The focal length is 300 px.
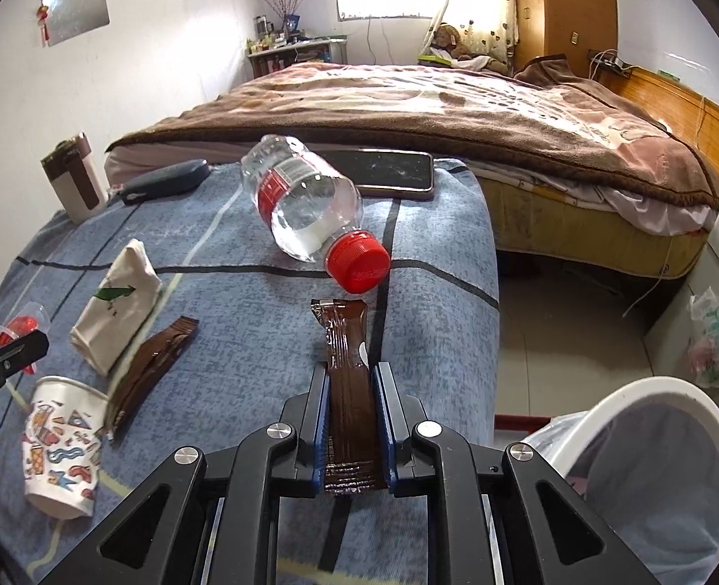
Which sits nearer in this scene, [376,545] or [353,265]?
[376,545]

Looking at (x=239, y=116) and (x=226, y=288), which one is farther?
(x=239, y=116)

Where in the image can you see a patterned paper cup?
[62, 454]

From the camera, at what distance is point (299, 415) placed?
8.6 cm

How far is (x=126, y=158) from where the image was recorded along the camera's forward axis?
0.577 meters

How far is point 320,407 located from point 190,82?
2.139 metres

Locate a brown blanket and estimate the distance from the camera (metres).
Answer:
(429, 107), 0.694 metres

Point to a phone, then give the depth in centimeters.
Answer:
(380, 169), 27.1 centimeters

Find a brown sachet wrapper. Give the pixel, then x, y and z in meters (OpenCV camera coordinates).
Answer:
[348, 365], at (-0.004, 0.027, 0.113)

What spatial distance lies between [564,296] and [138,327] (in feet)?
3.305

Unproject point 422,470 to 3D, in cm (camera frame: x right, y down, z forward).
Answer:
(1.6, 4.5, 6.7)

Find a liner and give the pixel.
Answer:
[661, 468]

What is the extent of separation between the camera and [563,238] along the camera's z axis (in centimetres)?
54.8

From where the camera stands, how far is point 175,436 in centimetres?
11.9

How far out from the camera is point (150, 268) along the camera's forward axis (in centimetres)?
16.9

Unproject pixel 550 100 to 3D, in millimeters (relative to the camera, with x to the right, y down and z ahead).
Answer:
(869, -860, 961)

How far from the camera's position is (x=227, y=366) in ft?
0.482

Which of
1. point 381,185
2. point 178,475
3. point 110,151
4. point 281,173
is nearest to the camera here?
point 178,475

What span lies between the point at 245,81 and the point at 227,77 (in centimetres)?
23.3

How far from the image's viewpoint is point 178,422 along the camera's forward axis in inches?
4.90

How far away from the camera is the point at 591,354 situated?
65.1cm

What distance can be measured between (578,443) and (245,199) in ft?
1.018
